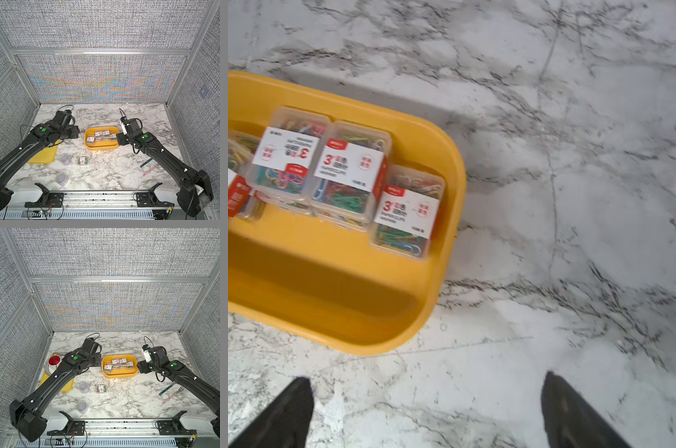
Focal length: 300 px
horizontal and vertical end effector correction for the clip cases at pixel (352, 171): 6 cm left, then 2 cm up
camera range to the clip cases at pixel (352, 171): 23 cm
